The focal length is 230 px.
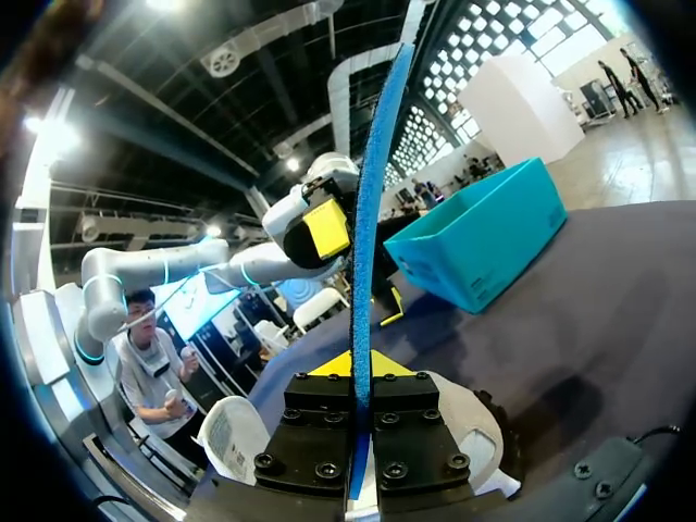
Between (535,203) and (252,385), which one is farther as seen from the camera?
(252,385)

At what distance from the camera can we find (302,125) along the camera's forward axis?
5424 millimetres

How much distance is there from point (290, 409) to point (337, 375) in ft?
0.081

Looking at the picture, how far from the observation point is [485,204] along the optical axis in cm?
29.2

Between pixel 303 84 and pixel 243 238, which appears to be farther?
pixel 243 238

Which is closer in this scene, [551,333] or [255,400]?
[551,333]

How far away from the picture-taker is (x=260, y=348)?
2.709 m

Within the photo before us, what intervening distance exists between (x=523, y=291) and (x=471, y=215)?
13.5 centimetres

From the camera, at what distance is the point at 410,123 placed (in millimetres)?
6888

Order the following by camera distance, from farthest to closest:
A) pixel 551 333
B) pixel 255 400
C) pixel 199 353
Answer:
pixel 199 353 > pixel 255 400 > pixel 551 333

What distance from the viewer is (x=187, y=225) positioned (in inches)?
201.83

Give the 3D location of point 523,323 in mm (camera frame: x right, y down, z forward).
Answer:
(194, 68, 222)

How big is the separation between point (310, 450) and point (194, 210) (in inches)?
278.99

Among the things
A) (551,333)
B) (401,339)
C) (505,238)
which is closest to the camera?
(551,333)

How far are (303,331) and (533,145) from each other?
19.195 ft

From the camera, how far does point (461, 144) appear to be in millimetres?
6200

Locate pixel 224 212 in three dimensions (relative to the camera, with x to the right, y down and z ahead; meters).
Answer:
(-4.325, -1.710, 6.052)

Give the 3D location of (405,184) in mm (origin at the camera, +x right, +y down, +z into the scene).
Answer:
(1387, -2773, 7204)

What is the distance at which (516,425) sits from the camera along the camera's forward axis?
12.3cm

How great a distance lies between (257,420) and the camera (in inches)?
4.86

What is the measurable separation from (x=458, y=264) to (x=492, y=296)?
0.080 m

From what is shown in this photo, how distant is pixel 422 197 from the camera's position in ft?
22.771

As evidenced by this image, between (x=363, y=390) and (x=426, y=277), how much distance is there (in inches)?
15.12
